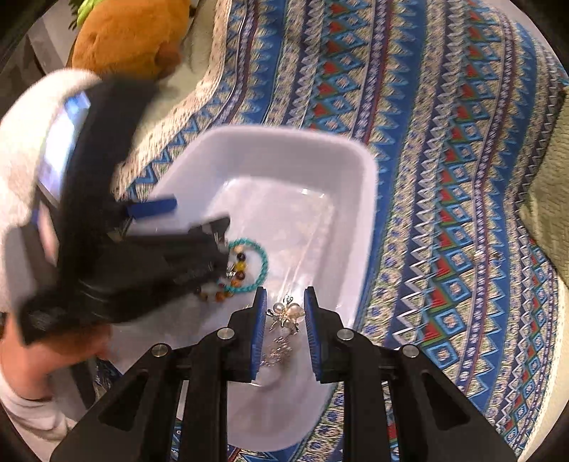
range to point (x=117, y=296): 7 cm.
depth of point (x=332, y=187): 25 cm.
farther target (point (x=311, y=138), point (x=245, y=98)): Point (x=245, y=98).
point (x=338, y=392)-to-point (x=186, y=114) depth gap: 12 cm.
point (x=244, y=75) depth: 29 cm.
